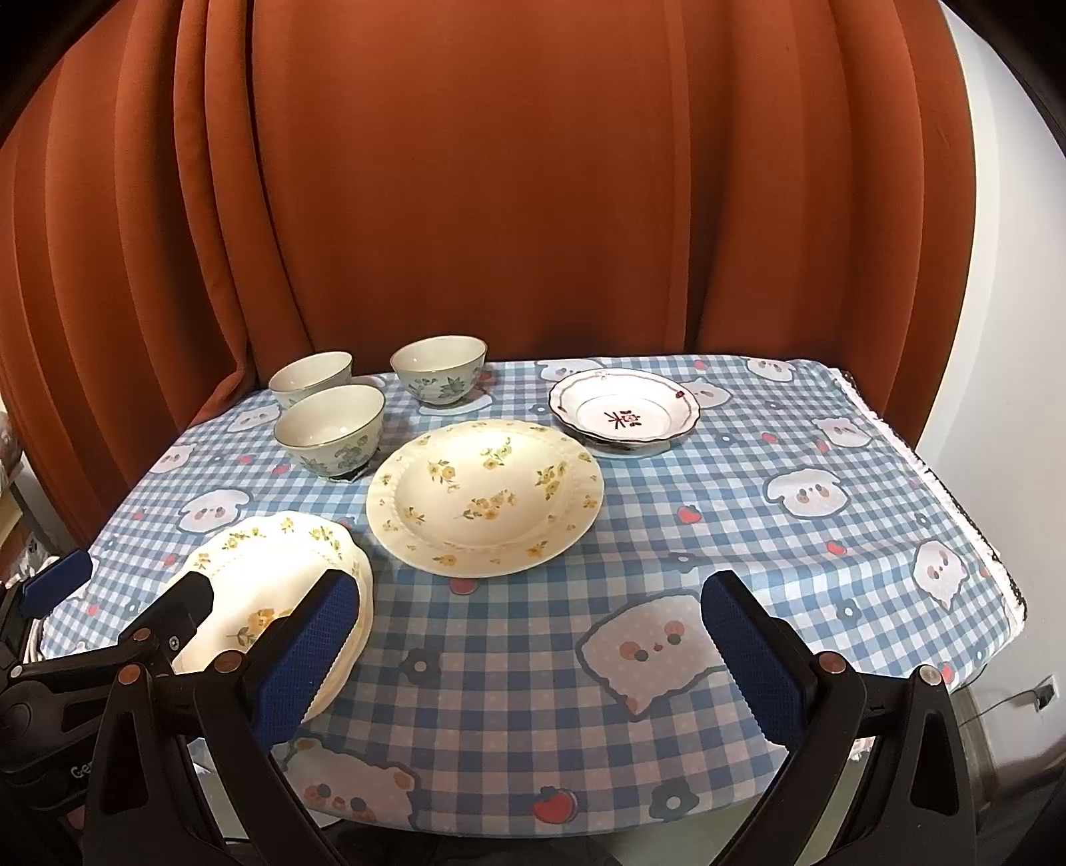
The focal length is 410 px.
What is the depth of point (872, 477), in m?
0.375
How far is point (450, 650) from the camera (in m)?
0.255
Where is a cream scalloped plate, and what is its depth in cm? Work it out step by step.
Pixel: (475, 497)
Opposite edges: (367, 513), (603, 483)
Size in the image = sqrt((603 - 367)^2 + (513 - 483)^2) = 238 px
Physical size: about 20.0 cm
Distance = focal length * physical size / size in the image = 410 * 20.0 / 238 = 34.5 cm
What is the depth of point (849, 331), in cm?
54.6
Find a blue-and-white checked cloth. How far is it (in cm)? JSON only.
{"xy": [468, 720], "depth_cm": 21.4}
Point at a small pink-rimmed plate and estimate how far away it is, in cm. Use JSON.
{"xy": [616, 404], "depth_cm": 50.4}
